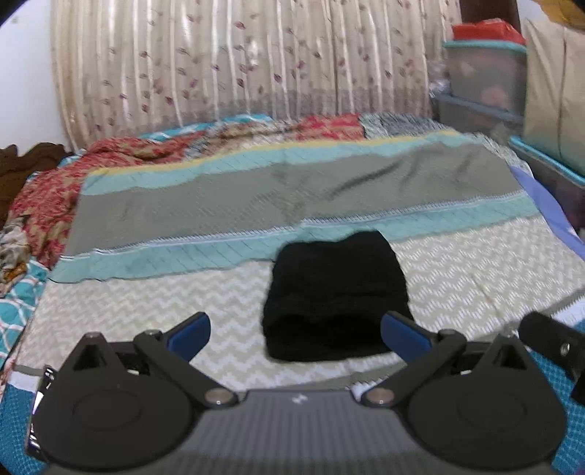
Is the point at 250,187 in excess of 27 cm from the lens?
Yes.
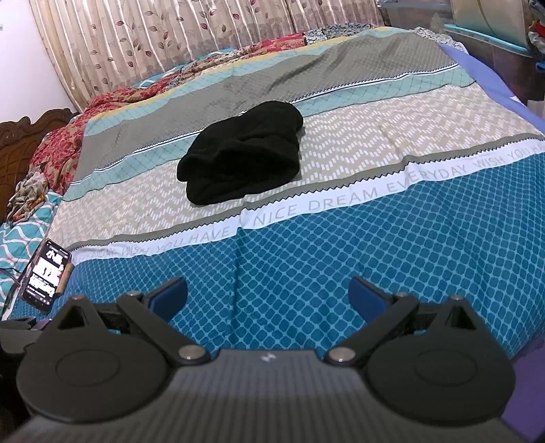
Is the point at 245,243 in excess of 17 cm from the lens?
Yes.
